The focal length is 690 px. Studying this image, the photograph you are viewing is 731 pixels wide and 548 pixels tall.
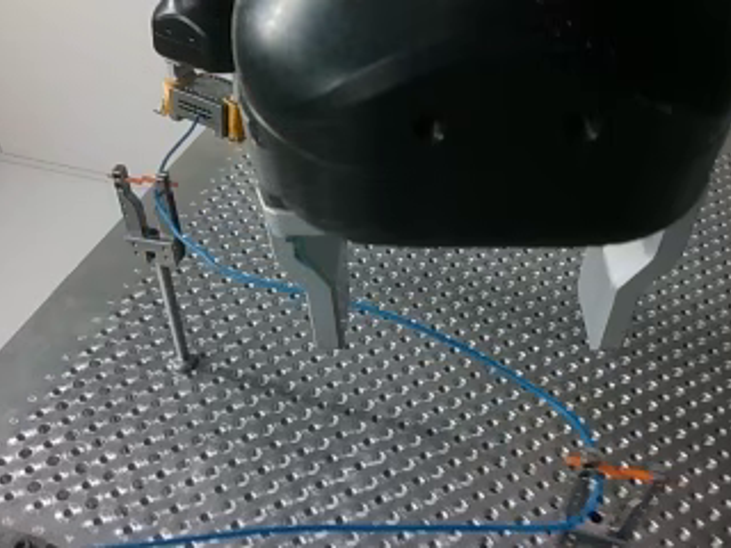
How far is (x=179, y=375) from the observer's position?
516 mm

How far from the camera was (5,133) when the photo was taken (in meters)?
1.867

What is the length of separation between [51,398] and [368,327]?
0.231m

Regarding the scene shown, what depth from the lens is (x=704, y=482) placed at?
1.493 feet

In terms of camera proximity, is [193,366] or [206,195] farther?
[206,195]

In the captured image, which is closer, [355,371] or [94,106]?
[355,371]

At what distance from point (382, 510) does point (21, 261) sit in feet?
4.745

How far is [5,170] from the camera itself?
1902mm

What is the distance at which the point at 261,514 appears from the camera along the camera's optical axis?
0.435m

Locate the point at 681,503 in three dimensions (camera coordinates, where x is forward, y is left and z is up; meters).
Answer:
(0.445, -0.209, -0.152)

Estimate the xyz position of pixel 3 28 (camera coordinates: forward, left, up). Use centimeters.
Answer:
(164.0, 81.3, 55.3)

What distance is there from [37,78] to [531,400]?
1.593 meters

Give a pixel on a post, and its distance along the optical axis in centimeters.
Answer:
(156, 259), 45.1 centimeters

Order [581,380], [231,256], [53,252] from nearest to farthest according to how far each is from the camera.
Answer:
[581,380] < [231,256] < [53,252]

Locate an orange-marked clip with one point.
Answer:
[606,473]

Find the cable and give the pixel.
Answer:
(460, 348)

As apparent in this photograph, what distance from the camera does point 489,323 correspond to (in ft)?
1.851

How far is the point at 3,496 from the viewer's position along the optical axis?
17.44 inches

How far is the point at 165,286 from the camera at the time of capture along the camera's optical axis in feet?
1.541

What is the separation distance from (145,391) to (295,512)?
5.79 inches
